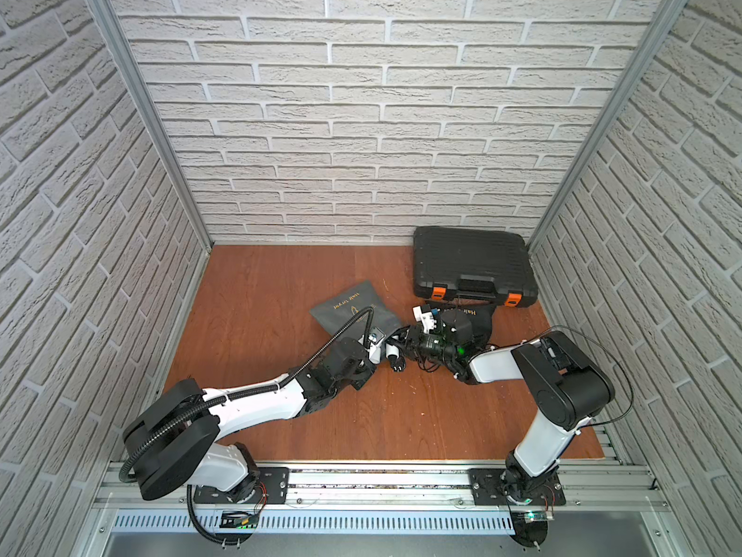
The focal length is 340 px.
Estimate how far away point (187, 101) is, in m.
0.883
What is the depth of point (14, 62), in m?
0.542
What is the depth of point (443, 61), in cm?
80.3
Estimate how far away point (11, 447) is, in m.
0.550
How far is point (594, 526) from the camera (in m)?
0.720
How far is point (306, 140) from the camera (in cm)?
96.7
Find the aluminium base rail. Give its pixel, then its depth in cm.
(361, 501), 74.8 cm
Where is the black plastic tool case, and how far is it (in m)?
(502, 268), 1.069 m
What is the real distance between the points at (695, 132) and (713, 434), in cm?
57.8
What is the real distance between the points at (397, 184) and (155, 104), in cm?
70.2
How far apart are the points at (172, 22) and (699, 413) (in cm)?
135.6
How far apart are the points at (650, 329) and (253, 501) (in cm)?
95.9
